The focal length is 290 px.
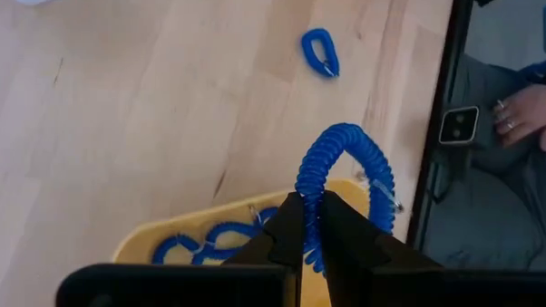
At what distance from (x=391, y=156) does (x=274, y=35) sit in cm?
19.5

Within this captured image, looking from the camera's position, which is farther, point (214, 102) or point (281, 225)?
point (214, 102)

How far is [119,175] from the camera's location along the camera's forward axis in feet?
0.866

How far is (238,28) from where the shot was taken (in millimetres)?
307

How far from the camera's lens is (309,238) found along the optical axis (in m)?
0.088

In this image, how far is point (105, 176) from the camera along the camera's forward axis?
10.26 inches

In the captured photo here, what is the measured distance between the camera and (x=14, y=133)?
9.54 inches

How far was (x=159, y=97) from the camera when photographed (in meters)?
0.279

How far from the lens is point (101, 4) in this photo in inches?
10.60

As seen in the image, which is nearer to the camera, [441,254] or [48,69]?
[48,69]

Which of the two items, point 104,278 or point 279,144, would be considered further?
point 279,144

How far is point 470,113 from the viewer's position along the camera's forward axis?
0.331m

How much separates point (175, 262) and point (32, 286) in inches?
4.47

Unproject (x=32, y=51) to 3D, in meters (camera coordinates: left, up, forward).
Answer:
(0.207, 0.088, 0.251)

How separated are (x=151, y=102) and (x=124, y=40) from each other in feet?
0.206

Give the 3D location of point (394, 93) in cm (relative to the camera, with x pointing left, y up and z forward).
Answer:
(-14.9, 7.3, 35.9)

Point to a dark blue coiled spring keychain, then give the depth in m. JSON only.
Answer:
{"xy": [346, 170], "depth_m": 0.333}

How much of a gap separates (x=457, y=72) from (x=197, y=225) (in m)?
0.379
